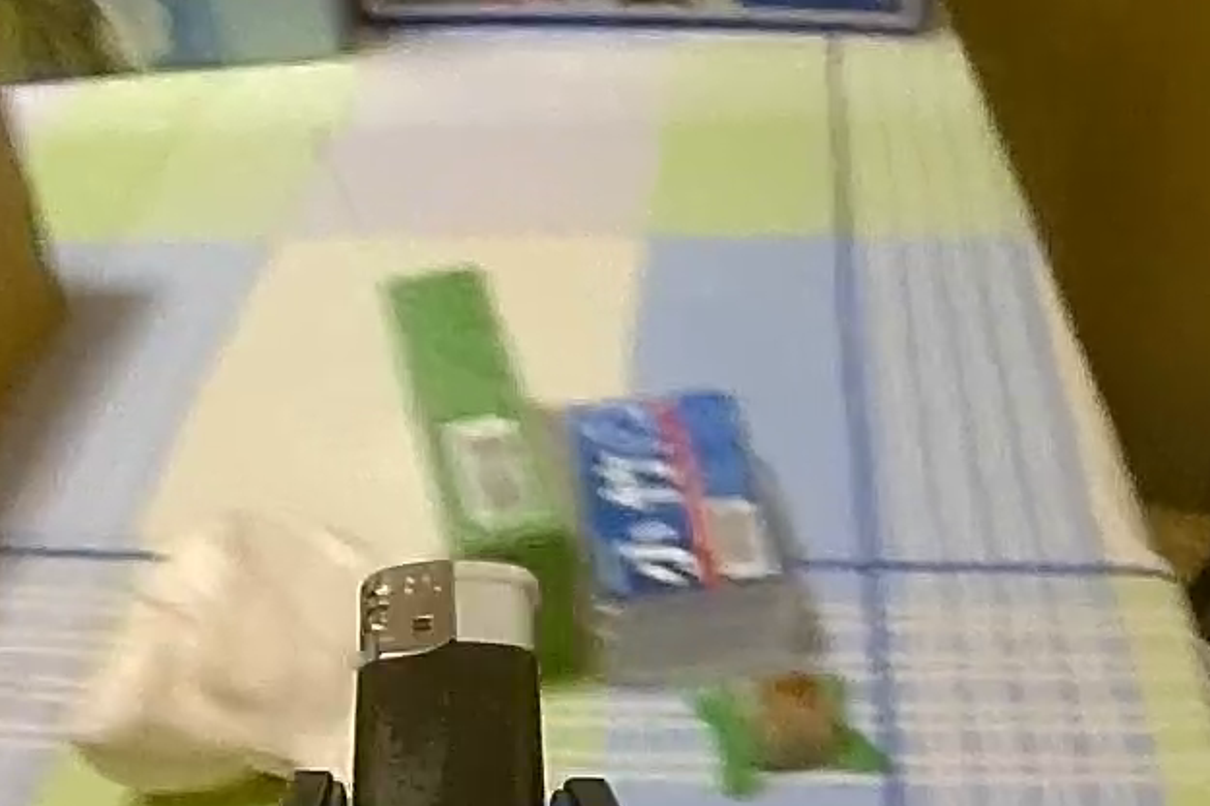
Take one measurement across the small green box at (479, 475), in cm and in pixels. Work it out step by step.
Physical size: about 3.3 cm
Edge pixels: (433, 488), (556, 455)
Size in the image = sqrt((556 - 433)^2 + (488 - 455)^2) = 127 px
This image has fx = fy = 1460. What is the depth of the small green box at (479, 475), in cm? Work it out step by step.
Depth = focal length * physical size / size in the image = 1460 * 3.3 / 127 = 37.9 cm
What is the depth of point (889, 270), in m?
0.51
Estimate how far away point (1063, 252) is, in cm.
83.8
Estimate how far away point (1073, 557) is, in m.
0.40
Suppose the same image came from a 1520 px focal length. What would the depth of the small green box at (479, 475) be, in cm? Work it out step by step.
Depth = focal length * physical size / size in the image = 1520 * 3.3 / 127 = 39.5 cm
